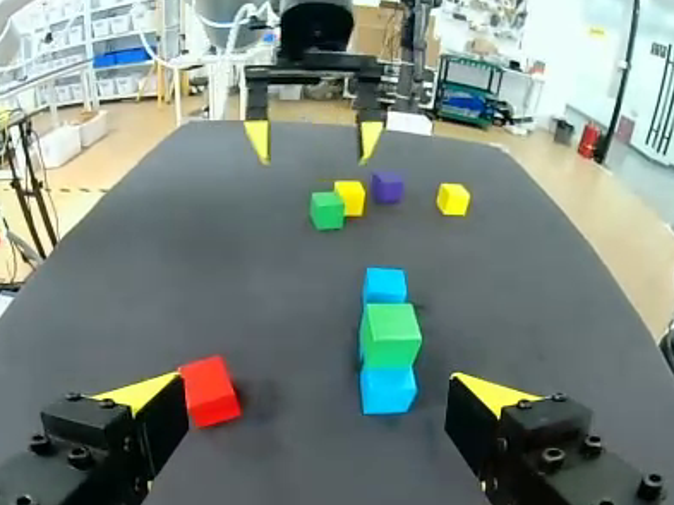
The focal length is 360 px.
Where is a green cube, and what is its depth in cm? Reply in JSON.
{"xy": [390, 332], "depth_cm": 20.4}
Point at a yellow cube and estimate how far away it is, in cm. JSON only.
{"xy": [453, 196], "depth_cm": 43.1}
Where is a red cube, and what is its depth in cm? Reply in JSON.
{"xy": [210, 394], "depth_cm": 19.1}
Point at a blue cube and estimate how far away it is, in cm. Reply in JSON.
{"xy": [390, 392], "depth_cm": 20.8}
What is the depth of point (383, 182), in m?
0.437
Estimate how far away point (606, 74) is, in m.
3.164
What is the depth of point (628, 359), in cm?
25.5
